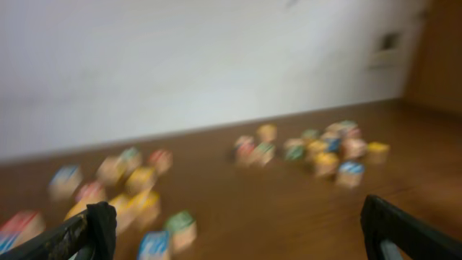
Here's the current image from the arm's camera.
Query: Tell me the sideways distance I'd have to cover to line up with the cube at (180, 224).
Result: 2.6 inches to the left
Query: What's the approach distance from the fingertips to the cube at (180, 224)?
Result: 5.9 inches
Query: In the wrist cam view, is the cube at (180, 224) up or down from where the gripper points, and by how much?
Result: 6.8 inches down
